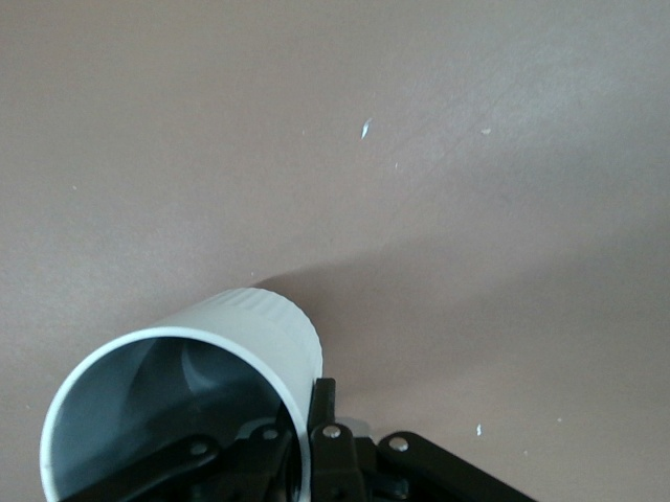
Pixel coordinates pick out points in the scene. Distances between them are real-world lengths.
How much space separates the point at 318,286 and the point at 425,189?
7.9 cm

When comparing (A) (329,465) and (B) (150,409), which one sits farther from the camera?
(B) (150,409)

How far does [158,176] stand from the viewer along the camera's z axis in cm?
22.0

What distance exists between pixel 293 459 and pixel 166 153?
6.73 inches

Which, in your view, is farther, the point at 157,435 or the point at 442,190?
the point at 442,190

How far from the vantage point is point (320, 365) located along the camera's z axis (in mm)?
208

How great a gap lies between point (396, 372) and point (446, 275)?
0.202 ft

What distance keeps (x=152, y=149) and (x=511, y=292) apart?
0.695 feet

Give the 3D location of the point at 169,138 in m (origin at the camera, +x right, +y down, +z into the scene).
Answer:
(-0.091, -0.062, 0.218)

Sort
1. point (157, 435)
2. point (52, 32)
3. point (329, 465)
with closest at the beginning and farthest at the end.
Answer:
point (329, 465) < point (157, 435) < point (52, 32)

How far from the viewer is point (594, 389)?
0.740ft

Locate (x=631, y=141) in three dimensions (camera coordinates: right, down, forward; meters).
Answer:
(0.158, -0.060, 0.215)

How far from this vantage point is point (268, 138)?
0.721 feet

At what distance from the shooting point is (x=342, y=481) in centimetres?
8.9

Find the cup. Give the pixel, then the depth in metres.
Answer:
[198, 386], 0.199 metres

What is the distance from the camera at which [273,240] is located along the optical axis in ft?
0.734

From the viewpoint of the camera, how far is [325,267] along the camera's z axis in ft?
0.737

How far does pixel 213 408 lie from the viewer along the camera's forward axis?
196 mm
